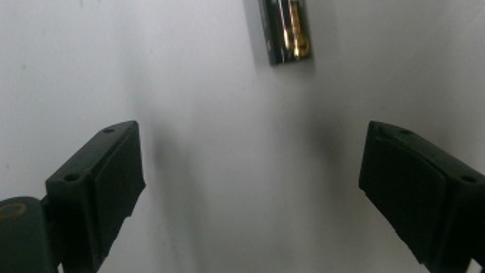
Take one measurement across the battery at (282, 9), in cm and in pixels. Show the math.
Physical size ≈ 1.2 cm
Edge pixels: (262, 13), (303, 6)
Apparent size = sqrt((303 - 262)^2 + (13 - 6)^2) = 42 px
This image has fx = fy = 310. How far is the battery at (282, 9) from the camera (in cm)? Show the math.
Distance = focal length * physical size / apparent size = 310 * 1.2 / 42 = 8.9 cm
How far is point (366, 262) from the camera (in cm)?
12.2
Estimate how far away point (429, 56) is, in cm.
10.9
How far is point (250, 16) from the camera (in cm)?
10.7
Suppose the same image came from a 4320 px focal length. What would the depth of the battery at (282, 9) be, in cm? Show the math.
Distance = focal length * physical size / apparent size = 4320 * 1.2 / 42 = 123.4 cm
